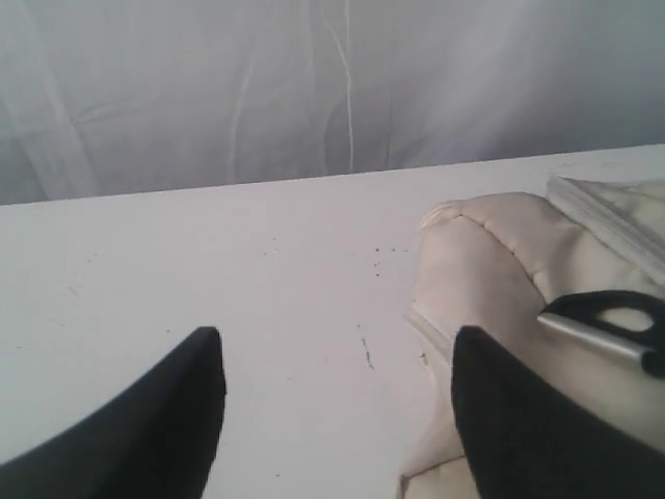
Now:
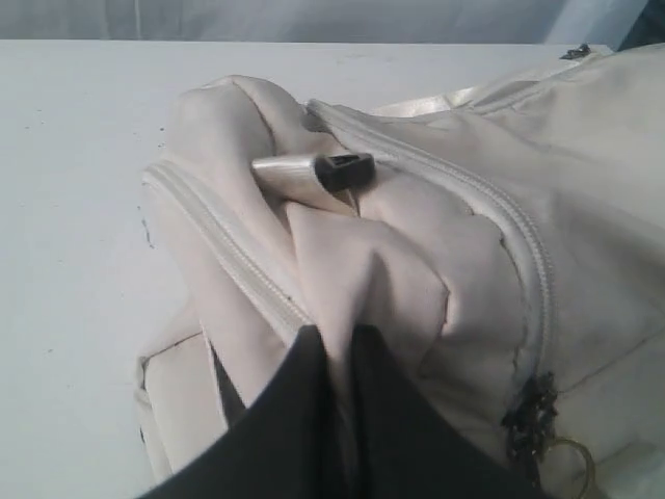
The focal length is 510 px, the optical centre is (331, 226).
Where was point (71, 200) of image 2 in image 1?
[300, 319]
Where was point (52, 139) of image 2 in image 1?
[283, 264]
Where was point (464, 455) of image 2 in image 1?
on the gripper
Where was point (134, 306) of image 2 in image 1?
[362, 433]
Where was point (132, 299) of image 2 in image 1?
[360, 426]
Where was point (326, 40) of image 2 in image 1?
[533, 152]
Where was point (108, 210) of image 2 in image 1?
[332, 329]
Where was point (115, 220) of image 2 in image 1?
[340, 340]
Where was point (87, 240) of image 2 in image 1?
[315, 360]
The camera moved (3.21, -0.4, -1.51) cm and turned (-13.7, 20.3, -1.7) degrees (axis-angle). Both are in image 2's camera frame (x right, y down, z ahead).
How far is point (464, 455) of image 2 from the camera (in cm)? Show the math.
Match in image 1: it moves with the camera, so can't triangulate
Depth ≈ 6.9 cm
